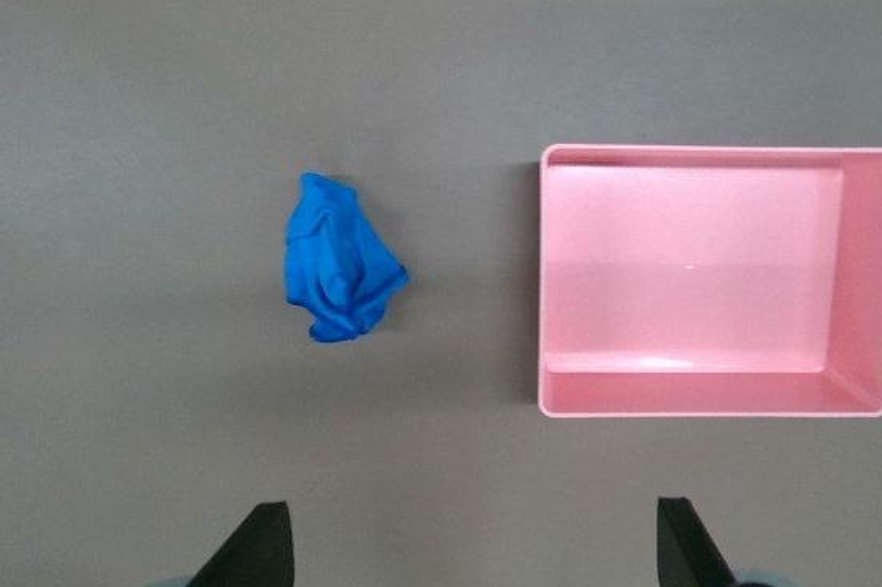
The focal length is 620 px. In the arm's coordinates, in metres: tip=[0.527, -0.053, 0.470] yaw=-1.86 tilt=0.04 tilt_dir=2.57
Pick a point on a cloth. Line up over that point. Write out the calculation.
Cloth: pixel (343, 274)
Spot straight below the gripper: (505, 275)
Gap right in the picture: about -0.146 m
Gap up in the picture: about 0.011 m
Picture right, in the arm's axes = (cos(yaw), sin(yaw)) = (cos(-1.86), sin(-1.86)) = (-0.285, -0.958)
Picture up, in the arm's axes = (-sin(yaw), cos(yaw)) = (0.958, -0.285)
Move = gap right * picture right + gap up * picture up = -0.146 * (-0.285, -0.958) + 0.011 * (0.958, -0.285) = (0.052, 0.137) m
Target = tip + move = (0.527, -0.053) + (0.052, 0.137) = (0.579, 0.084) m
Length of the move = sqrt(0.052^2 + 0.137^2) = 0.147 m
Already lined up (within 0.02 m)? 0.147 >= 0.02, so no
